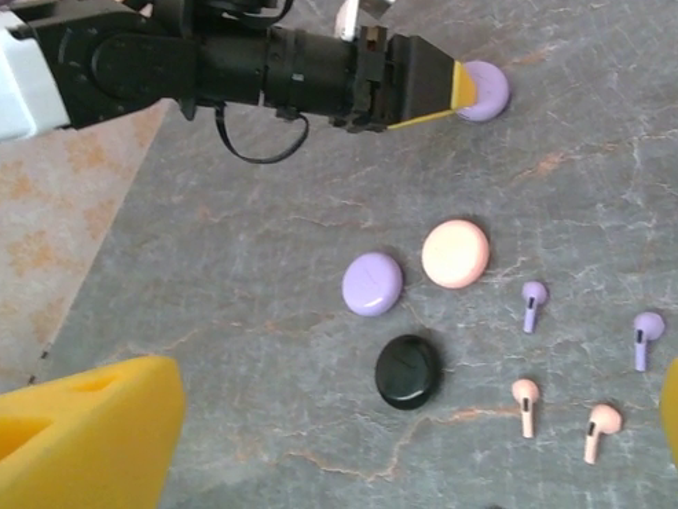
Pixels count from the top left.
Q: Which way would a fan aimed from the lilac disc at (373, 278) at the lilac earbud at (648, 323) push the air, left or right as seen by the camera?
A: right
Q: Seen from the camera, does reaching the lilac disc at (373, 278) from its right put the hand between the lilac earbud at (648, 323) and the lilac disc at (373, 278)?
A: yes
